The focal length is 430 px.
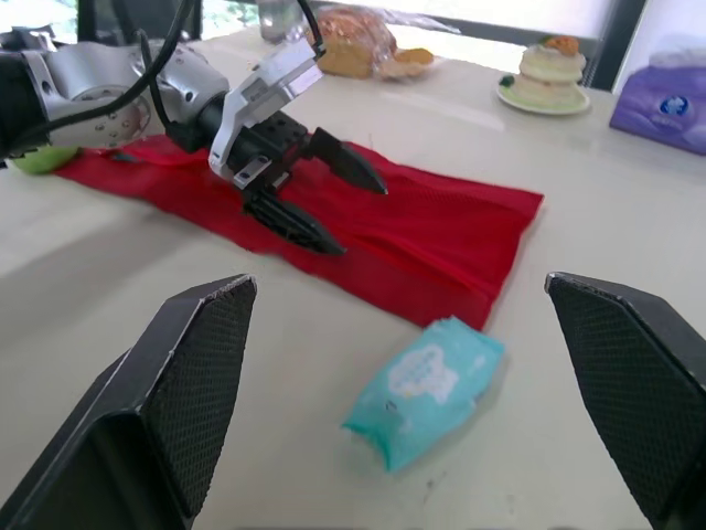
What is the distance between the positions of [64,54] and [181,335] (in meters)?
0.31

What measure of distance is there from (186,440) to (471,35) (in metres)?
0.88

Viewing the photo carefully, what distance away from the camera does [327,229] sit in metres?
0.34

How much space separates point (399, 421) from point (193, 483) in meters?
0.17

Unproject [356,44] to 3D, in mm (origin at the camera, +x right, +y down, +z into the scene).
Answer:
(1, -305, 591)

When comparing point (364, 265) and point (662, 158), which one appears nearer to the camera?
point (364, 265)

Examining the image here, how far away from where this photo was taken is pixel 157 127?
32.8 centimetres

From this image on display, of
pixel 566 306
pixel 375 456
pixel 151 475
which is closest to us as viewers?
pixel 151 475

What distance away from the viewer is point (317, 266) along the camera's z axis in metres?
0.32

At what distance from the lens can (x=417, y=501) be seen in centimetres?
20.2

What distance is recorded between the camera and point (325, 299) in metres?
0.30

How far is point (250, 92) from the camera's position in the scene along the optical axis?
0.909ft

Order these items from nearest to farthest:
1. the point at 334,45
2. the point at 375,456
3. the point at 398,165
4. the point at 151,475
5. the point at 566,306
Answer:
the point at 151,475 < the point at 566,306 < the point at 375,456 < the point at 398,165 < the point at 334,45

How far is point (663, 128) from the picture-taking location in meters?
0.47

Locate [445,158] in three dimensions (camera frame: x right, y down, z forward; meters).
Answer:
(0.094, -0.112, 0.451)

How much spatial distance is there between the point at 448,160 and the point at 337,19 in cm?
30.7

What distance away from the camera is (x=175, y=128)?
1.039ft

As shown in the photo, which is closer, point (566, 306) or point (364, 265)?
point (566, 306)

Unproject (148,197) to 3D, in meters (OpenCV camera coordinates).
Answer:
(-0.189, -0.062, 0.388)

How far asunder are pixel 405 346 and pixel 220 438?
0.665 ft

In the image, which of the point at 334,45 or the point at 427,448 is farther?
the point at 334,45

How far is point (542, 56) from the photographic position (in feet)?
1.70

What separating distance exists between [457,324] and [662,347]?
7.94 inches
